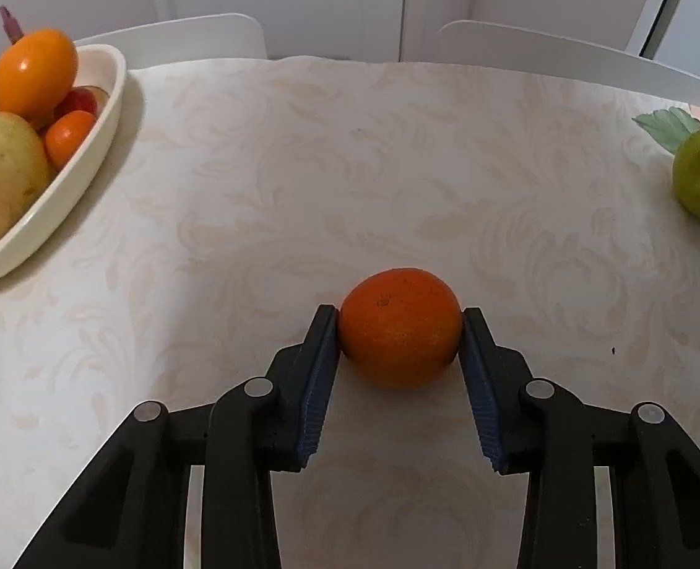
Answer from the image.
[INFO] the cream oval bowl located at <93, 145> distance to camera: 145 mm.
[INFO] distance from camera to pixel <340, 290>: 142 mm.
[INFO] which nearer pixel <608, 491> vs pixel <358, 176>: Pixel <608, 491>.
